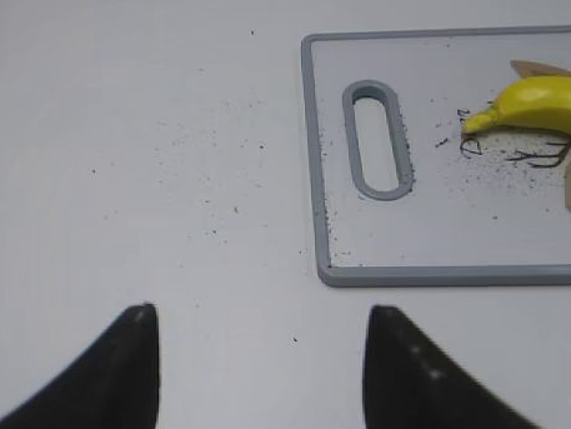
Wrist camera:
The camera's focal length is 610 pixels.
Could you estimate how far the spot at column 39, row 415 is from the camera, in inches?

3.1 in.

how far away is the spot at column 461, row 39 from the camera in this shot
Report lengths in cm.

49.5 cm.

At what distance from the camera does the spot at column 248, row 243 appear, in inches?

15.4 in.

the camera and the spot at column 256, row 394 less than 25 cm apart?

Nope.

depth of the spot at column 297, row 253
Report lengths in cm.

38.7 cm.

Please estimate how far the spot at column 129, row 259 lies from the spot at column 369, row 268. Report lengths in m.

0.149 m.

